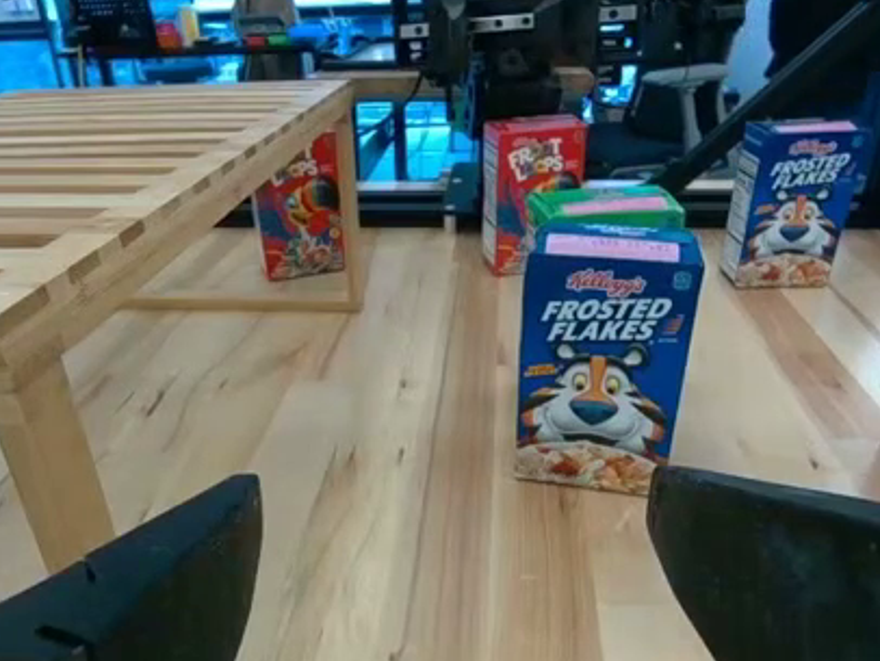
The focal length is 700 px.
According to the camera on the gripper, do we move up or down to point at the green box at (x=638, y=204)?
up
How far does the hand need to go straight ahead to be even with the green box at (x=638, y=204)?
roughly 27.1 cm
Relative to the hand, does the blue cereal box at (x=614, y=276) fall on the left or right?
right
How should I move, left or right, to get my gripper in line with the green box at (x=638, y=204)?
right
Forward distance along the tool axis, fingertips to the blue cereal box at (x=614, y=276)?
roughly 21.0 cm
